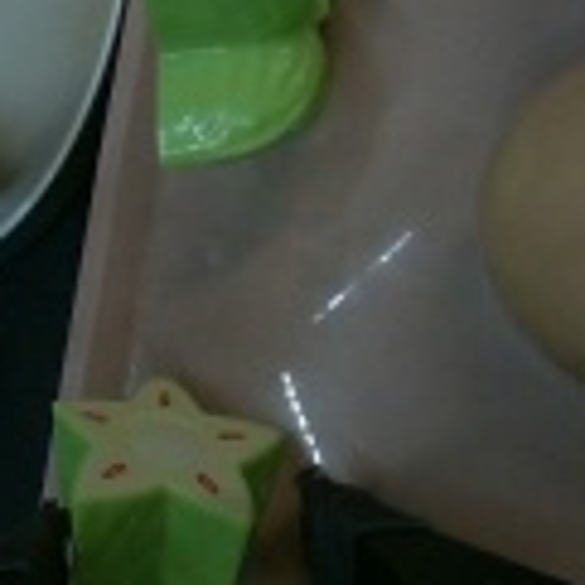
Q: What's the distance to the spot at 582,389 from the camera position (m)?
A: 0.152 meters
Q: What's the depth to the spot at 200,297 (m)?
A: 0.181 meters
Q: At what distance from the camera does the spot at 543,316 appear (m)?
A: 0.128 meters
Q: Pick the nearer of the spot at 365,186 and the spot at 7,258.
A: the spot at 365,186
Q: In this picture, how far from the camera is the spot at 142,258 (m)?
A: 0.186 meters
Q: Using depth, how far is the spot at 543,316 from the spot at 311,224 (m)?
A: 0.060 meters
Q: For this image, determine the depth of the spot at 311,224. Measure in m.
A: 0.174 meters
